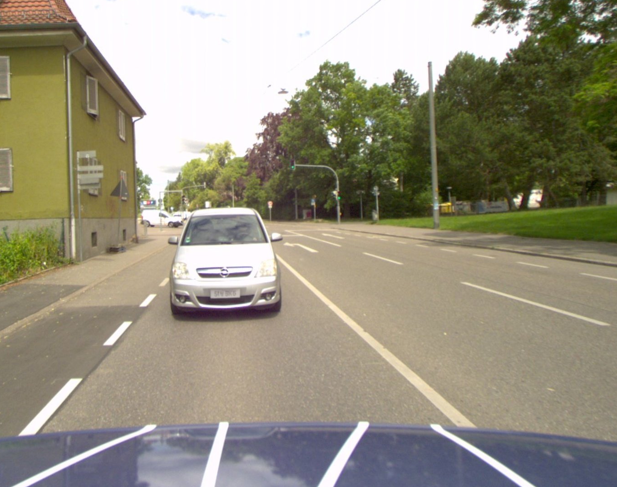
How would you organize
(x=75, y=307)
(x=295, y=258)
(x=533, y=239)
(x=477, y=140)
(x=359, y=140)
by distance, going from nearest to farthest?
(x=75, y=307), (x=295, y=258), (x=533, y=239), (x=477, y=140), (x=359, y=140)

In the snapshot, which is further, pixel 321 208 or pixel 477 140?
pixel 321 208

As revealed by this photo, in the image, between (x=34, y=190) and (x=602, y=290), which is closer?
(x=602, y=290)

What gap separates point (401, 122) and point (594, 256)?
33.9 metres

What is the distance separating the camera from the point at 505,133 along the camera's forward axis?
38934 millimetres

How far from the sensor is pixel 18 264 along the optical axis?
347 inches

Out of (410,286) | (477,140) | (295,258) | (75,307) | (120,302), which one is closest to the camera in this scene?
(75,307)

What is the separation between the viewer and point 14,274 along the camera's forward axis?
847 cm

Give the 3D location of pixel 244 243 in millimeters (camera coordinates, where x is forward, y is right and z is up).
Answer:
(7549, -1238, -10)

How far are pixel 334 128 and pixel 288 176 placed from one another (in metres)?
8.86

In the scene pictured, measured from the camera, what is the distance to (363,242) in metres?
20.8

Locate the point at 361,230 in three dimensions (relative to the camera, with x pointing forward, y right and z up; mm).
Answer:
(29508, 3255, 914)

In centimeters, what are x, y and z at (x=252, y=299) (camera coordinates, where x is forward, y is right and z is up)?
(579, -84, -77)

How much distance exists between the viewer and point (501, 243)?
18.2 m

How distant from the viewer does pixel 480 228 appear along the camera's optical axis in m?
24.8

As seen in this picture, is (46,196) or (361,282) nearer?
(361,282)

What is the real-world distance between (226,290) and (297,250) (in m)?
11.1

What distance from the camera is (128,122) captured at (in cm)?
1832

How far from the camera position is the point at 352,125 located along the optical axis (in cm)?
4933

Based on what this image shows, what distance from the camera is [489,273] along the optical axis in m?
11.2

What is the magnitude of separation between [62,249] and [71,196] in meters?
1.61

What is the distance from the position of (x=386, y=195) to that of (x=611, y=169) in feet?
63.0

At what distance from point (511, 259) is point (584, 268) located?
76.6 inches
